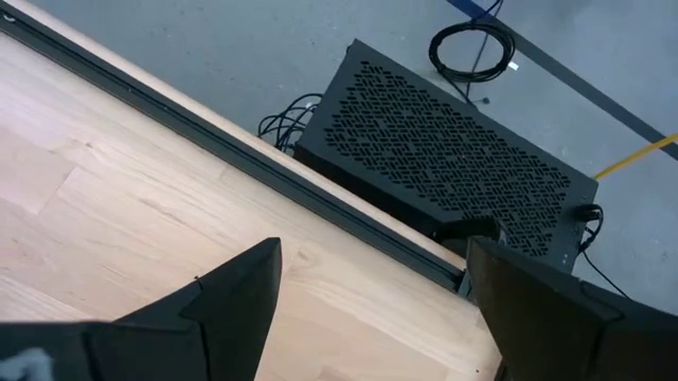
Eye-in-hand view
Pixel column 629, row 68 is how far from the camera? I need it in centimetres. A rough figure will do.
Around 158 cm.
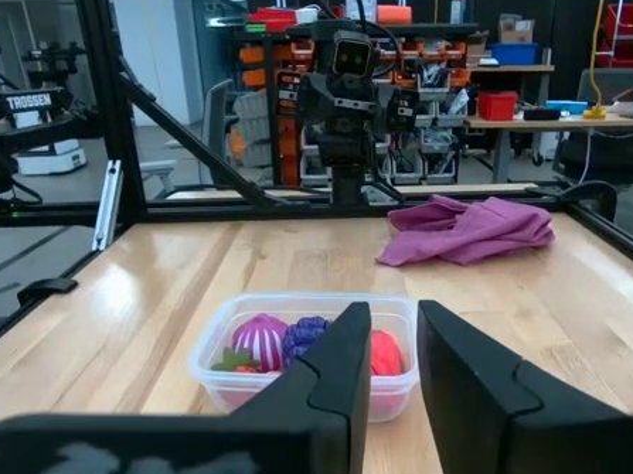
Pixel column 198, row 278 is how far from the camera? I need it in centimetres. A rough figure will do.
Around 59 cm.
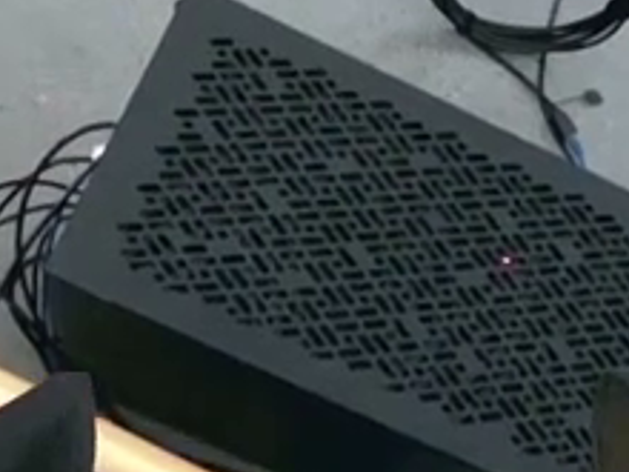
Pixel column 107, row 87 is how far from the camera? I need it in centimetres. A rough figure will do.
Around 127 cm.
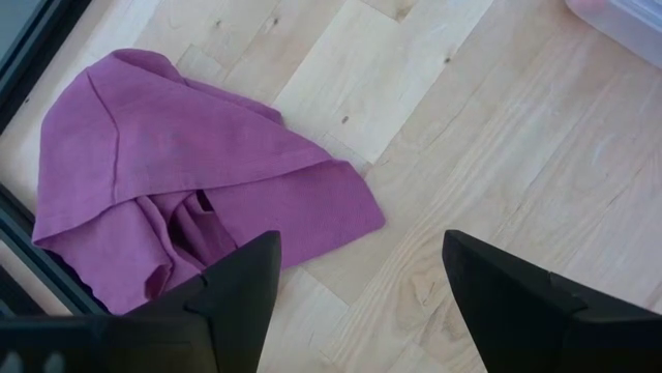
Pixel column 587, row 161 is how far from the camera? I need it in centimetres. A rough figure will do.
Around 22 cm.
